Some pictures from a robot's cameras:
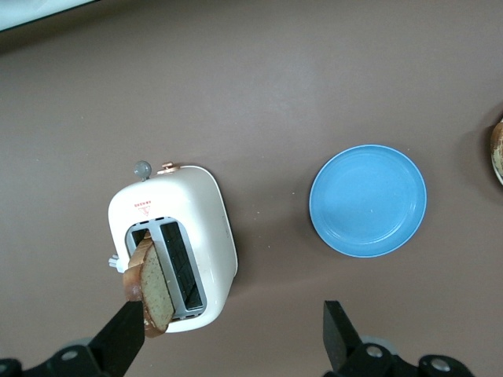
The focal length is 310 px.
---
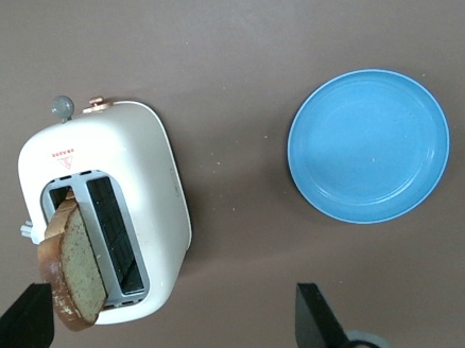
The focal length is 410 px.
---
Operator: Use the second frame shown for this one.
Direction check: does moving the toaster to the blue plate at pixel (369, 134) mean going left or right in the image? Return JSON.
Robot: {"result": "right"}
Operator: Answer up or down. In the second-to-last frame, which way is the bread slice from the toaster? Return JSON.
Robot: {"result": "down"}
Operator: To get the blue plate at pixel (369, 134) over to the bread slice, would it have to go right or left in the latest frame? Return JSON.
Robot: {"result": "left"}
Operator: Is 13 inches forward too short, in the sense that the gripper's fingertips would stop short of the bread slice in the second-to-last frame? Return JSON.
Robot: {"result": false}
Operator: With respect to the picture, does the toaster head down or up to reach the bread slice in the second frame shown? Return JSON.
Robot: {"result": "down"}
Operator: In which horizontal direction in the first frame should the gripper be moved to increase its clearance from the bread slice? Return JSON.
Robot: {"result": "right"}
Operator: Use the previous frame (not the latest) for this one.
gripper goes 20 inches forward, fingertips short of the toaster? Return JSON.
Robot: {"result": false}
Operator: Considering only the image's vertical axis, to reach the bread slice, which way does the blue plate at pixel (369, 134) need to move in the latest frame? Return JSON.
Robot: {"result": "down"}
